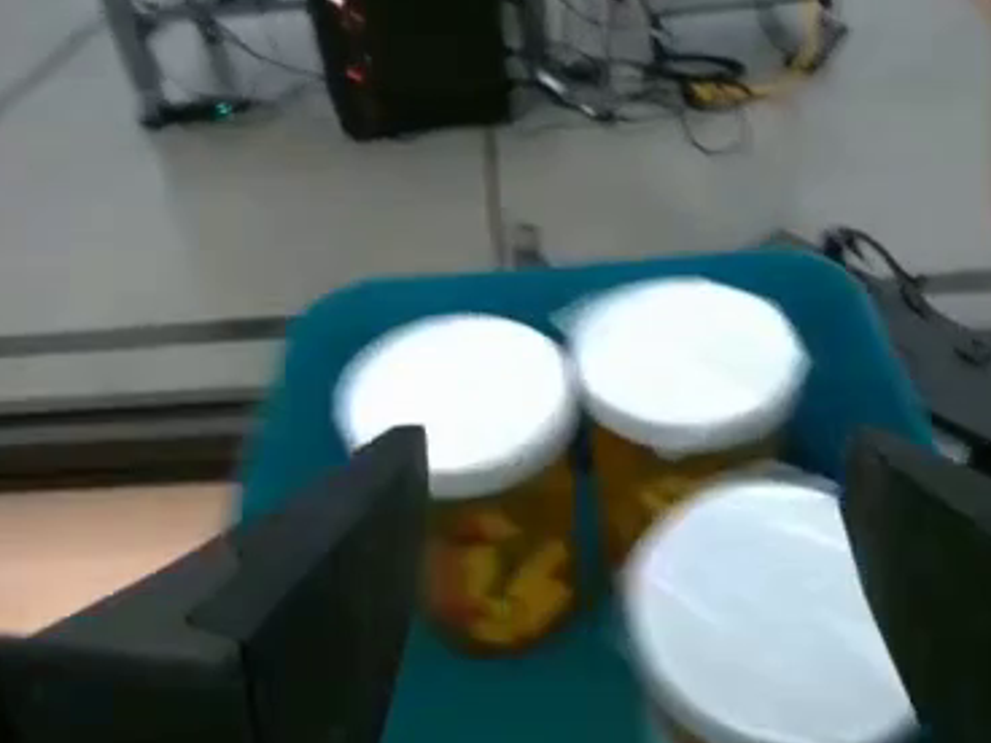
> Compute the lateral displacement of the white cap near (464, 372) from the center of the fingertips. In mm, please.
Left by 27 mm.
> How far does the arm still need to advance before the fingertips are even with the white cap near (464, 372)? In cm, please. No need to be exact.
6 cm.
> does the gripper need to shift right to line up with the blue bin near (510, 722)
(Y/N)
N.
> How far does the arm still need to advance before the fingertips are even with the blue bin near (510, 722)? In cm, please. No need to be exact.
4 cm.
